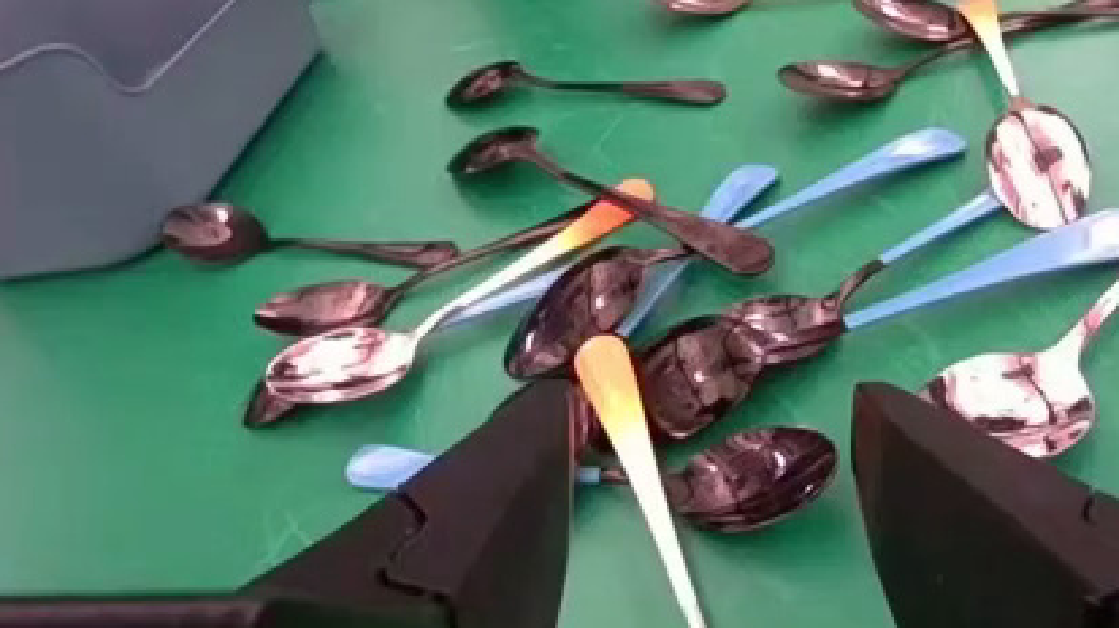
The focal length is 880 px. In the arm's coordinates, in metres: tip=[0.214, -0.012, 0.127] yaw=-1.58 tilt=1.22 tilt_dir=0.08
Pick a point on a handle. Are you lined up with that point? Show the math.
Handle: at (1106, 236)
Going straight down, the gripper lands: below the image
Offset right in the image ~ 0.117 m
Offset up in the image ~ 0.153 m
Image right, in the arm's axes = (cos(yaw), sin(yaw)) = (cos(-1.58), sin(-1.58)) = (-0.009, -1.000)
Image up, in the arm's axes = (-sin(yaw), cos(yaw)) = (1.000, -0.009)
Move = offset right * image right + offset up * image up = 0.117 * (-0.009, -1.000) + 0.153 * (1.000, -0.009) = (0.152, -0.118) m
Target = tip + move = (0.214, -0.012) + (0.152, -0.118) = (0.366, -0.130) m
Length of the move = sqrt(0.152**2 + (-0.118)**2) = 0.192 m
Lined up (within 0.02 m)? 0.192 >= 0.02, so no
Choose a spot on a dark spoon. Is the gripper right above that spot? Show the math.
Dark spoon: at (727, 244)
Going straight down, the gripper lands: below the image
Offset right in the image ~ -0.007 m
Offset up in the image ~ 0.185 m
Image right, in the arm's axes = (cos(yaw), sin(yaw)) = (cos(-1.58), sin(-1.58)) = (-0.009, -1.000)
Image up, in the arm's axes = (-sin(yaw), cos(yaw)) = (1.000, -0.009)
Move = offset right * image right + offset up * image up = -0.007 * (-0.009, -1.000) + 0.185 * (1.000, -0.009) = (0.185, 0.005) m
Target = tip + move = (0.214, -0.012) + (0.185, 0.005) = (0.399, -0.007) m
Length of the move = sqrt(0.185**2 + 0.005**2) = 0.185 m
Lined up (within 0.02 m)? 0.185 >= 0.02, so no
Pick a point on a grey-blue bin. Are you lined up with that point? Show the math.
Grey-blue bin: at (47, 109)
Going straight down, the gripper lands: below the image
Offset right in the image ~ -0.290 m
Offset up in the image ~ 0.269 m
Image right, in the arm's axes = (cos(yaw), sin(yaw)) = (cos(-1.58), sin(-1.58)) = (-0.009, -1.000)
Image up, in the arm's axes = (-sin(yaw), cos(yaw)) = (1.000, -0.009)
Move = offset right * image right + offset up * image up = -0.290 * (-0.009, -1.000) + 0.269 * (1.000, -0.009) = (0.272, 0.288) m
Target = tip + move = (0.214, -0.012) + (0.272, 0.288) = (0.486, 0.276) m
Length of the move = sqrt(0.272**2 + 0.288**2) = 0.396 m
Lined up (within 0.02 m)? 0.396 >= 0.02, so no
